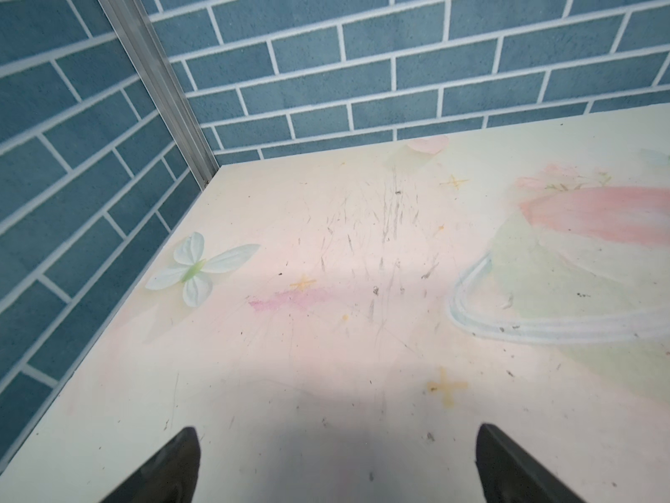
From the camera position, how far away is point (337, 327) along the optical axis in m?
0.21

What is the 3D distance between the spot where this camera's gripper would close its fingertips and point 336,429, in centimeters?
8.2

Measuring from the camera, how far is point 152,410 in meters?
0.19

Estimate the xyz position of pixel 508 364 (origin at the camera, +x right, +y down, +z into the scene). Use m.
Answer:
(0.108, 0.066, 0.169)

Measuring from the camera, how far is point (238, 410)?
18.0 centimetres

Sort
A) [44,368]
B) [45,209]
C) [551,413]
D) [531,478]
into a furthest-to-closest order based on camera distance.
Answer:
[45,209], [44,368], [551,413], [531,478]

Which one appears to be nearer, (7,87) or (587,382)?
(587,382)

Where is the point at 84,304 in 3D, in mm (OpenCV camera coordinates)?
(-268, 53, 299)

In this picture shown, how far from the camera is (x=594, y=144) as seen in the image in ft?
1.03

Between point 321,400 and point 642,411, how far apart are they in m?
0.17

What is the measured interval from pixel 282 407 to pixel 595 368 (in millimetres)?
190

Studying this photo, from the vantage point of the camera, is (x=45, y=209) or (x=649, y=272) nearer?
(x=649, y=272)

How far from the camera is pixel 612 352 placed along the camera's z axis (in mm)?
164

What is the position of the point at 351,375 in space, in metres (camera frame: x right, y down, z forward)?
(0.011, 0.078, 0.182)

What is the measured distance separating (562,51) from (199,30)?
17.61 inches

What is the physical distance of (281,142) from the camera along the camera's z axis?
0.47 metres

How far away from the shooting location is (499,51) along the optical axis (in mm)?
358

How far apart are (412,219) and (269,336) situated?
17.1 centimetres

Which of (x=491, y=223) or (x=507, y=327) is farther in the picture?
(x=491, y=223)

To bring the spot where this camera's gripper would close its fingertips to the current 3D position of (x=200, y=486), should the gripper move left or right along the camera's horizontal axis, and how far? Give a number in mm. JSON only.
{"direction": "left", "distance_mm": 77}

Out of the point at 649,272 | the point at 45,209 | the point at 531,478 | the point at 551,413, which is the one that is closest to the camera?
the point at 531,478

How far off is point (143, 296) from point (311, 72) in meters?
0.33

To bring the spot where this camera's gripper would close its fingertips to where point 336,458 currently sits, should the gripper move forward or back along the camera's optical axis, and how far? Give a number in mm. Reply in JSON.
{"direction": "forward", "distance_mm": 60}

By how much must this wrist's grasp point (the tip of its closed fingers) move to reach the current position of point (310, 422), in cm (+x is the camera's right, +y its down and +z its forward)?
(-1.5, 4.0, 7.6)

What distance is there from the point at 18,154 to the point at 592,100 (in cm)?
63.7

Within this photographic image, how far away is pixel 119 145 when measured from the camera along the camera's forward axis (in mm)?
359

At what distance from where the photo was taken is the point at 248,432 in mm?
168
